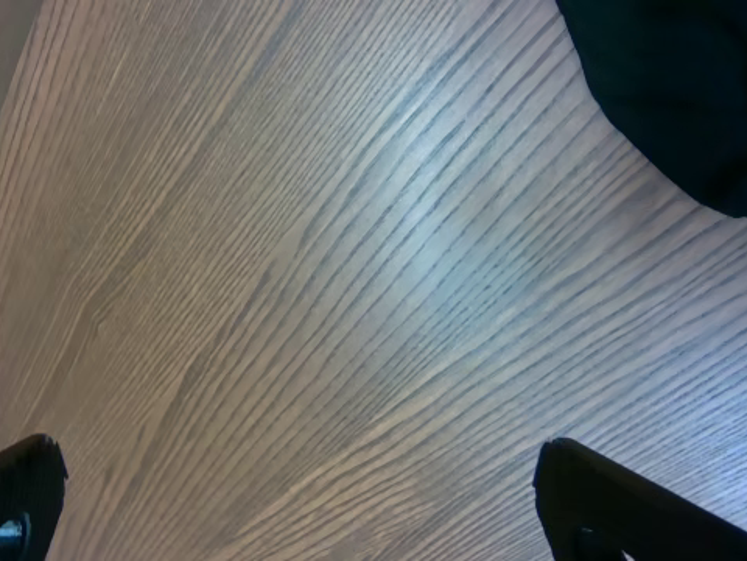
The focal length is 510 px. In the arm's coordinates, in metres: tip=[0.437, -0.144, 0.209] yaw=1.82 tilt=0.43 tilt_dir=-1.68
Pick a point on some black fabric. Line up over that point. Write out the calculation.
Black fabric: pixel (693, 61)
Going straight down, the gripper lands at: (450, 244)
Gap right in the image ≈ 0.096 m
Gap up in the image ≈ 0.090 m
Image right, in the arm's axes = (cos(yaw), sin(yaw)) = (cos(1.82), sin(1.82)) = (-0.247, 0.969)
Image up, in the arm's axes = (-sin(yaw), cos(yaw)) = (-0.969, -0.247)
Move = gap right · image right + gap up · image up = 0.096 · (-0.247, 0.969) + 0.090 · (-0.969, -0.247) = (-0.111, 0.071) m
Goal = tip + move = (0.437, -0.144) + (-0.111, 0.071) = (0.326, -0.073) m
Length of the move = √((-0.111)² + 0.071²) = 0.132 m
Lined up before moving (within 0.02 m)? 0.132 ≥ 0.02, so no
